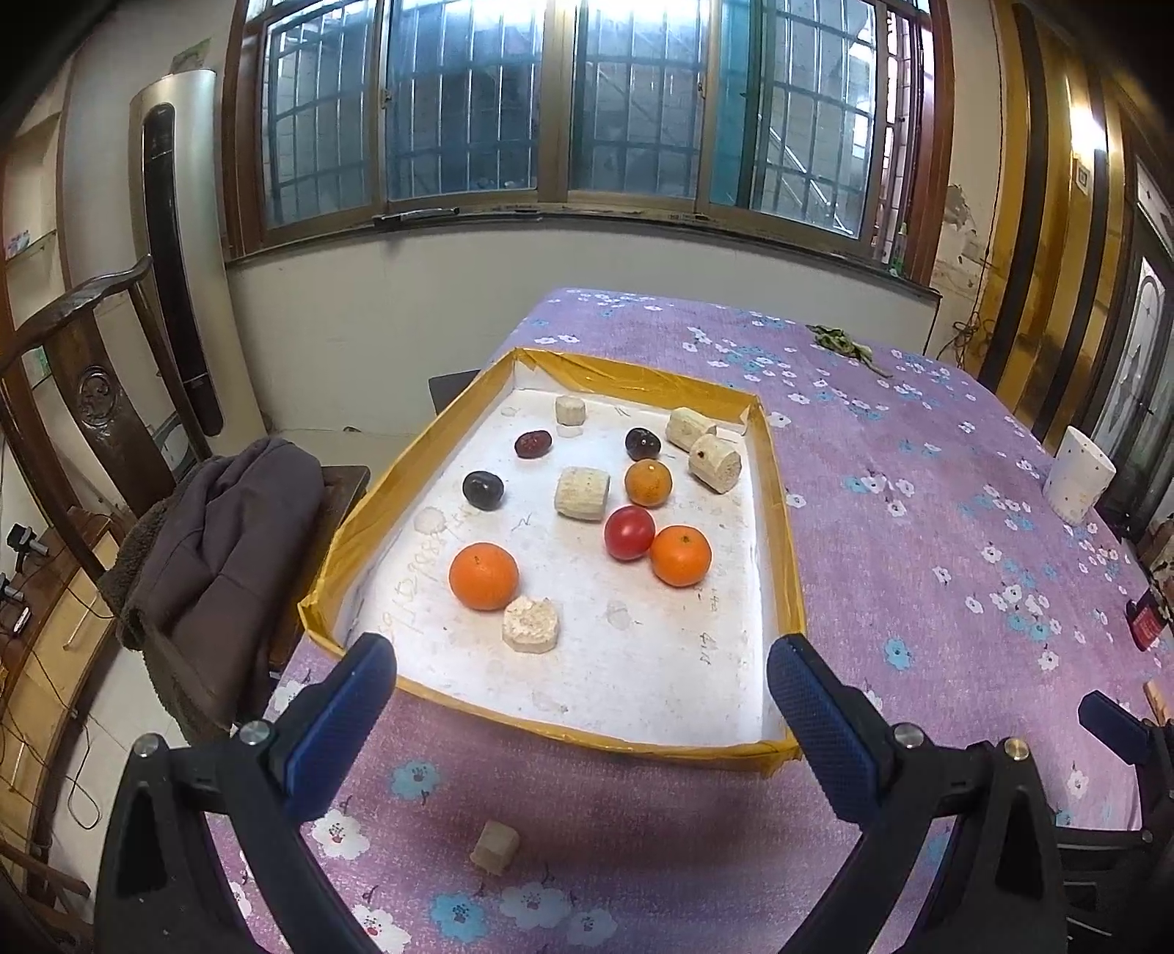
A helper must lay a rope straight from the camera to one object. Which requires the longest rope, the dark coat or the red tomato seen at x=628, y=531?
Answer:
The dark coat.
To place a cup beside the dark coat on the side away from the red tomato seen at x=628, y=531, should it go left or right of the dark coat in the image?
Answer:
Left.
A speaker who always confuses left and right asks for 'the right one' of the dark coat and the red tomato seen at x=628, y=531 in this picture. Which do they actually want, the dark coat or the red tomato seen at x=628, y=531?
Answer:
The dark coat.
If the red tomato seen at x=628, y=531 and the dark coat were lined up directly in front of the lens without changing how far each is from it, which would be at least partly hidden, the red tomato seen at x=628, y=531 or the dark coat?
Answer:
The dark coat.
